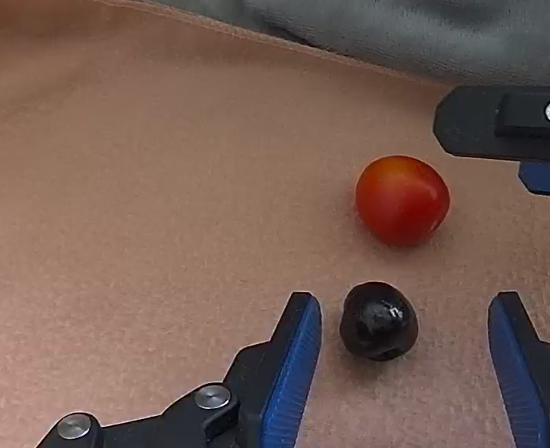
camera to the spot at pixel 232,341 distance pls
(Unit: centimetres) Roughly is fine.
14

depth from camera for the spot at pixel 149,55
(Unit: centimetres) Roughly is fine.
20

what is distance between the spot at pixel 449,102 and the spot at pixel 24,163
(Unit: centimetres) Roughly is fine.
15

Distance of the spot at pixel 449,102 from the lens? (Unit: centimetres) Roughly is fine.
12

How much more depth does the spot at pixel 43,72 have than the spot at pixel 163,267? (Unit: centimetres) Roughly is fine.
4

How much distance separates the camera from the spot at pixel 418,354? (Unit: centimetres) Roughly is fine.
15

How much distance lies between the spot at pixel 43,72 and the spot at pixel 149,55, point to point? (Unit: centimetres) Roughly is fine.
5

